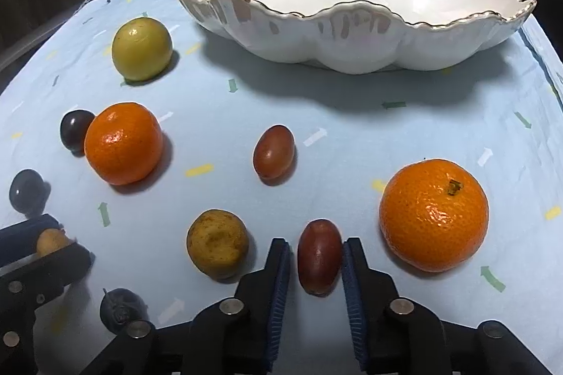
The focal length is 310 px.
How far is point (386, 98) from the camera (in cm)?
18.6
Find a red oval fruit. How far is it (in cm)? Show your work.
Location: (320, 240)
Edge pixels: (319, 219), (319, 295)
Size in the image = 295 - 219 = 76 px
Actual size ≈ 3.0 cm
Distance from the camera = focal length × actual size / size in the image = 310 × 3.0 / 76 = 12.2 cm
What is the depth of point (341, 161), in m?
0.158
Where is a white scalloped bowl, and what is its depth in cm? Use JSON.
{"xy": [376, 8], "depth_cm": 11.4}
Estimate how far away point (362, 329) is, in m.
0.071
